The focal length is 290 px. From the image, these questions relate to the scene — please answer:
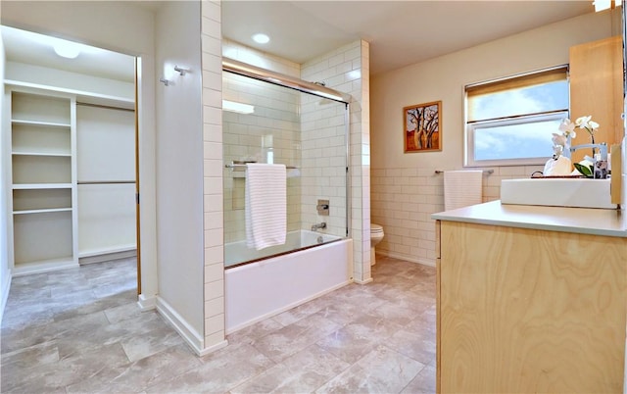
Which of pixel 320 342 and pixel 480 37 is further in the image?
pixel 480 37

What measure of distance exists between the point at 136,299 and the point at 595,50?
4.19 metres

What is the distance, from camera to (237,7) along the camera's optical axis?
91.9 inches

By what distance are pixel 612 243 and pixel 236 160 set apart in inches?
97.8

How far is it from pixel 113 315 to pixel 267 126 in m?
2.10

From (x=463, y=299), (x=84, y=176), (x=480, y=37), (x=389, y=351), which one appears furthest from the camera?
(x=84, y=176)

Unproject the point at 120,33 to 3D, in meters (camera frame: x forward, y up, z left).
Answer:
(2.17, 1.21, 1.43)

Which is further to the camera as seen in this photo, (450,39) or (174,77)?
(450,39)

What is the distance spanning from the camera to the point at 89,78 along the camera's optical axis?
139 inches

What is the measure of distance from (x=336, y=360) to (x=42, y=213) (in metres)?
3.74

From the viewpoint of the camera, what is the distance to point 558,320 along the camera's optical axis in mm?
881

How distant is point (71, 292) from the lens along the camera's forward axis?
8.65ft

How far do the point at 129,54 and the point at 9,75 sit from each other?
75.8 inches

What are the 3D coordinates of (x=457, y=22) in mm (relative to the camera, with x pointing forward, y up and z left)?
(2576, 1543, -1266)

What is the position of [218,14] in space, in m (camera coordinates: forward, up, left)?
(1.73, 1.08, 0.56)

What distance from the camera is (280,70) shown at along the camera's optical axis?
3.31 metres

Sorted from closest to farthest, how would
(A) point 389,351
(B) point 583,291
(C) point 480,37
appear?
(B) point 583,291 → (A) point 389,351 → (C) point 480,37

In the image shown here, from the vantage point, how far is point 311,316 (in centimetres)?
219

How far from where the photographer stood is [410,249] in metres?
3.62

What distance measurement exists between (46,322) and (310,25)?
3.11 meters

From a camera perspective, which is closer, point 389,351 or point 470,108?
point 389,351

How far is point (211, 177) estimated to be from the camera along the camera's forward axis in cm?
171

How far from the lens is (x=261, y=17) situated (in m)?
2.47
